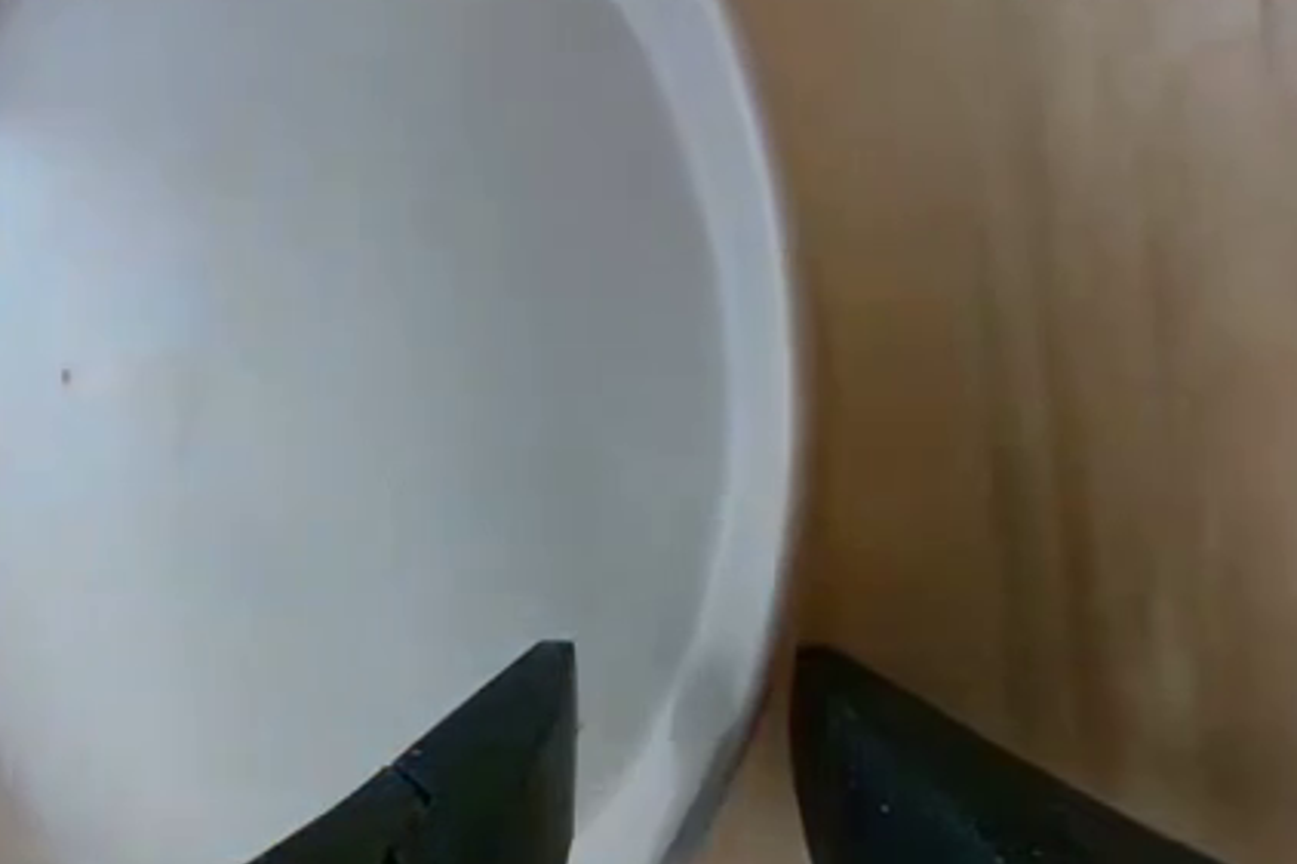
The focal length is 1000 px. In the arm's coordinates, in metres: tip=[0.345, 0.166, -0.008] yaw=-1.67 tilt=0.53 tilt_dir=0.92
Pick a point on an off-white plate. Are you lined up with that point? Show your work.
Off-white plate: at (238, 327)
Where the gripper would land: (700, 690)
Gap right in the picture ≈ -0.070 m
Gap up in the picture ≈ 0.043 m
Picture right, in the arm's axes = (cos(yaw), sin(yaw)) = (cos(-1.67), sin(-1.67)) = (-0.099, -0.995)
Picture up, in the arm's axes = (-sin(yaw), cos(yaw)) = (0.995, -0.099)
Move = gap right * picture right + gap up * picture up = -0.070 * (-0.099, -0.995) + 0.043 * (0.995, -0.099) = (0.050, 0.065) m
Goal = tip + move = (0.345, 0.166) + (0.050, 0.065) = (0.395, 0.231) m
Distance to move = sqrt(0.050^2 + 0.065^2) = 0.082 m
Lined up (within 0.02 m)? 0.082 >= 0.02, so no
